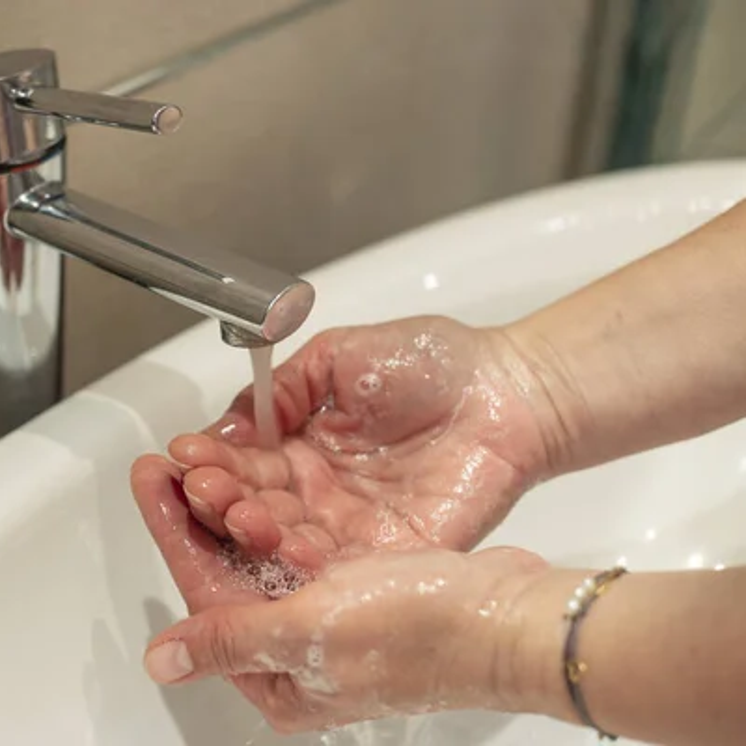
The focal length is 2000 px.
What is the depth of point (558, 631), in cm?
72.6
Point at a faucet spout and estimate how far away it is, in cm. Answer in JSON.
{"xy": [166, 265], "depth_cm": 81.9}
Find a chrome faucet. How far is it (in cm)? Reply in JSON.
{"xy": [64, 221], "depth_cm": 85.2}
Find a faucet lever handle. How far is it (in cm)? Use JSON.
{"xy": [99, 109], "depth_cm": 80.7}
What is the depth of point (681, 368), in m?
0.894
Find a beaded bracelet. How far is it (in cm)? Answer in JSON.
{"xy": [571, 642], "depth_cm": 72.2}
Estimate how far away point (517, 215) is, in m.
1.062
